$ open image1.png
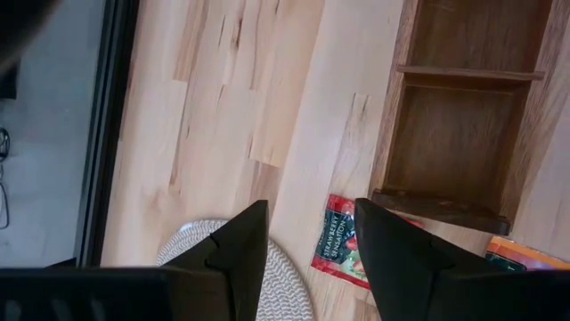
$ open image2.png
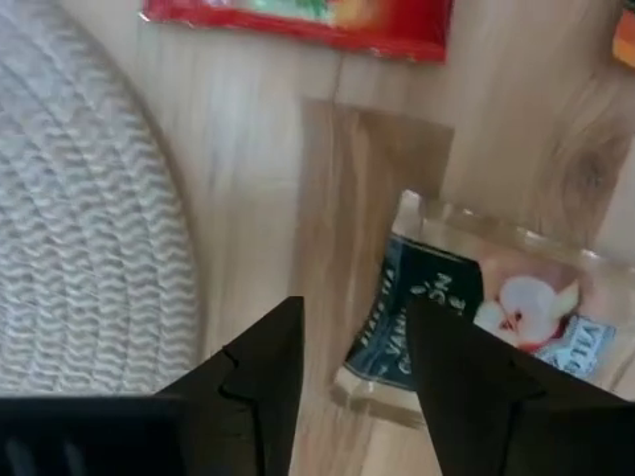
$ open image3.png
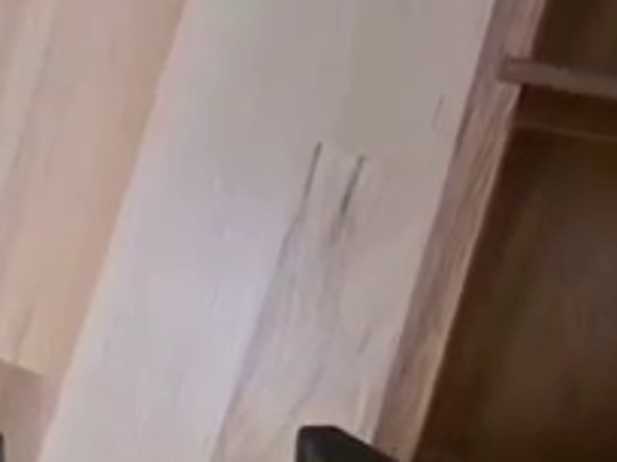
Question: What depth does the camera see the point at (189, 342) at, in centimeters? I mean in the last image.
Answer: 24.7cm

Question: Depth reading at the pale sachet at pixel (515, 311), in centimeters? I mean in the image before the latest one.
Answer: 11.9cm

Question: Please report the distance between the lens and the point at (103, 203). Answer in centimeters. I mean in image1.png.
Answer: 36.2cm

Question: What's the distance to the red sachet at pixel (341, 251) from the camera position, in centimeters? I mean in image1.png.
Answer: 23.8cm

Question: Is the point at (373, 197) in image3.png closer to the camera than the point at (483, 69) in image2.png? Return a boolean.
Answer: False

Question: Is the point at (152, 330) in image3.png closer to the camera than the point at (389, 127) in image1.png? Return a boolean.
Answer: False

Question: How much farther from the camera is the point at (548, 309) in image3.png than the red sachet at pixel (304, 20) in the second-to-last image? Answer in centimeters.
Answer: 12.8cm

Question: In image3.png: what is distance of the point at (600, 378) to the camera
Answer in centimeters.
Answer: 22.8cm

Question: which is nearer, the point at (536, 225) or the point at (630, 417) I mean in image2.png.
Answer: The point at (630, 417)

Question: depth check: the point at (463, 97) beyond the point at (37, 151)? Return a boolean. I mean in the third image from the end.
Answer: False

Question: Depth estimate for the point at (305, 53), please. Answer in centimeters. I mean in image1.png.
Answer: 24.9cm

